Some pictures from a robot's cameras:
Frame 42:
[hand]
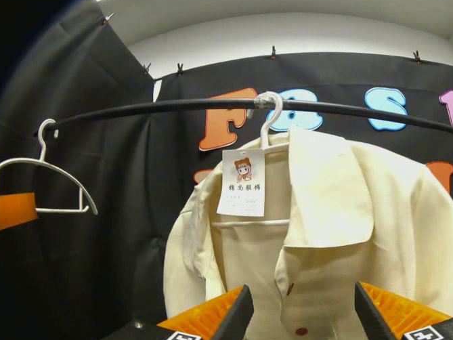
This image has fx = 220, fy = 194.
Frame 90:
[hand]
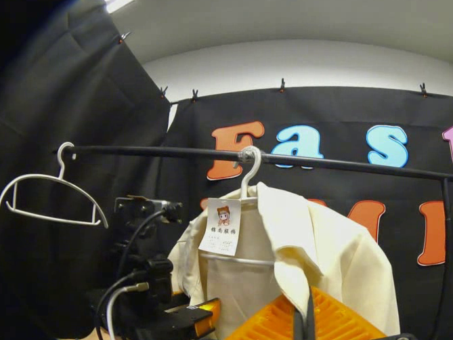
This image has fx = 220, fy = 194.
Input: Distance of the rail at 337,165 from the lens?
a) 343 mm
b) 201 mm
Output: a
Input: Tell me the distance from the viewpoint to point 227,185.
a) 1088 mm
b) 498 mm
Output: a
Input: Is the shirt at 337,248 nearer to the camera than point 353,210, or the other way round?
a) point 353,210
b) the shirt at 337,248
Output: b
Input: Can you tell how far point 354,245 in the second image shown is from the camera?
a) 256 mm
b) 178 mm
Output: b
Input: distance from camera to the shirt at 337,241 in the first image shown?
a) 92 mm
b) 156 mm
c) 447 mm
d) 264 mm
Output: b
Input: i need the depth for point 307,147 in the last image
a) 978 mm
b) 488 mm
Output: a
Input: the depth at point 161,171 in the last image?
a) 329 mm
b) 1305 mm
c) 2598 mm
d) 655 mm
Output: b
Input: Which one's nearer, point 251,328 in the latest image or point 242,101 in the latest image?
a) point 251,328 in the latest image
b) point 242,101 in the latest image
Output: a
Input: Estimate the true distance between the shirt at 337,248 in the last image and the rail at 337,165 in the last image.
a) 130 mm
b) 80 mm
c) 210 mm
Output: c
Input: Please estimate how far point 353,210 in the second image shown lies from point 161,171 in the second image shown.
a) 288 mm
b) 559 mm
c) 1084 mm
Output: c
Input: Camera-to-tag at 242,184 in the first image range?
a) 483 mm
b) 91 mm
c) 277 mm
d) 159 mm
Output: c
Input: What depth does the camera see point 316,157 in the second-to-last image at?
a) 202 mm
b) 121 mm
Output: a
